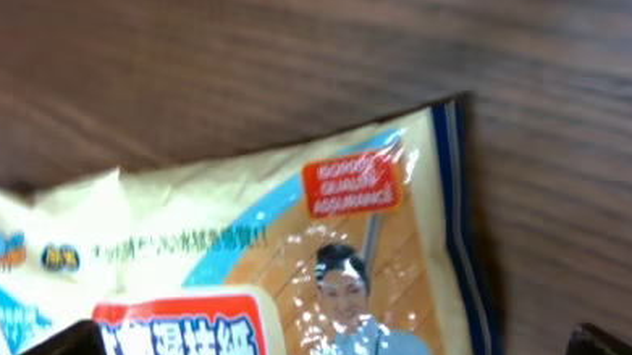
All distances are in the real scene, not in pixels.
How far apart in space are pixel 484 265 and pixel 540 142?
1.82 inches

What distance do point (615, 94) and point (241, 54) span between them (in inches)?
5.10

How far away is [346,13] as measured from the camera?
0.183 meters

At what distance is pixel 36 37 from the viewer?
9.20 inches

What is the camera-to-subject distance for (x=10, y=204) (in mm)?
232

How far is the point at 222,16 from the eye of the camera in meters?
0.200

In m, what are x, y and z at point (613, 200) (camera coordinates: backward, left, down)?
(-0.163, -0.094, 0.007)

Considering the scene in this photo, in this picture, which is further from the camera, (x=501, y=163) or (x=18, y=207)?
(x=18, y=207)

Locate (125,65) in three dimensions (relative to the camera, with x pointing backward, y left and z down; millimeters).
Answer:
(-219, 79, -47)

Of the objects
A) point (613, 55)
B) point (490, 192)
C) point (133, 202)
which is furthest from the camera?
point (133, 202)

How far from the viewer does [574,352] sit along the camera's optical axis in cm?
9.0

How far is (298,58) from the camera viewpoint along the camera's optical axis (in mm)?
192

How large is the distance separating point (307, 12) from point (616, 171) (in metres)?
0.117

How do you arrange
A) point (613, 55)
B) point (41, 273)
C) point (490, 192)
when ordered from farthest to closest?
point (41, 273)
point (490, 192)
point (613, 55)

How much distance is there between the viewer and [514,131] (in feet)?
0.558

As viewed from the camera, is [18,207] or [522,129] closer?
[522,129]

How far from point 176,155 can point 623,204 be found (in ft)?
0.540

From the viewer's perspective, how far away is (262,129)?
0.662 ft

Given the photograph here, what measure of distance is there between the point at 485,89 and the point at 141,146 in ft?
0.462

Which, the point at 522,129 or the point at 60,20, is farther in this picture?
the point at 60,20

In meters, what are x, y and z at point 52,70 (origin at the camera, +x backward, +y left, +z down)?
(-0.233, 0.117, -0.048)

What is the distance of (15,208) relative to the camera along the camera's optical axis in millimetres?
230

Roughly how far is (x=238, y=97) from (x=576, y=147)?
122 millimetres
